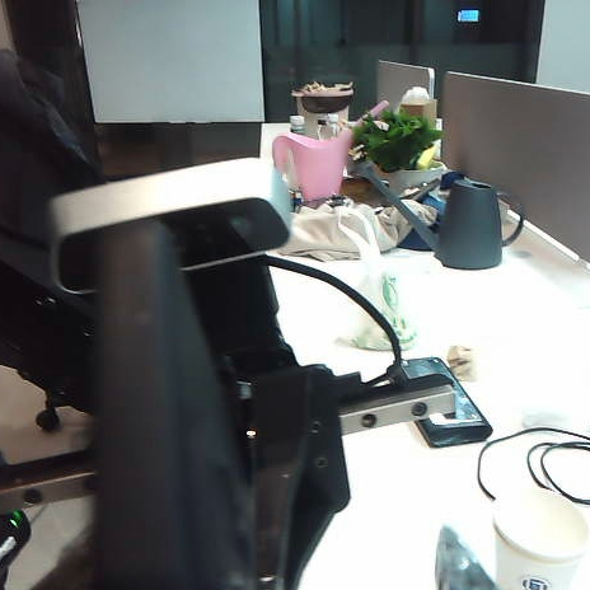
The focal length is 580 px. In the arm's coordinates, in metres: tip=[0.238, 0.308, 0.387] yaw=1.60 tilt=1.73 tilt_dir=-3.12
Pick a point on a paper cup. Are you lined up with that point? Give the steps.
Paper cup: at (537, 547)
Going straight down, the gripper lands: below the image
Error right in the image ≈ 0.153 m
Error up in the image ≈ 0.263 m
Image right, in the arm's axes = (cos(yaw), sin(yaw)) = (cos(1.60), sin(1.60)) = (-0.029, 1.000)
Image up, in the arm's axes = (-sin(yaw), cos(yaw)) = (-1.000, -0.029)
Move = error right * image right + error up * image up = 0.153 * (-0.029, 1.000) + 0.263 * (-1.000, -0.029) = (-0.267, 0.145) m
New position = tip + move = (0.238, 0.308) + (-0.267, 0.145) = (-0.029, 0.453) m
Distance to move = sqrt((-0.267)^2 + 0.145^2) = 0.304 m
Lined up (within 0.02 m)? 0.304 >= 0.02, so no
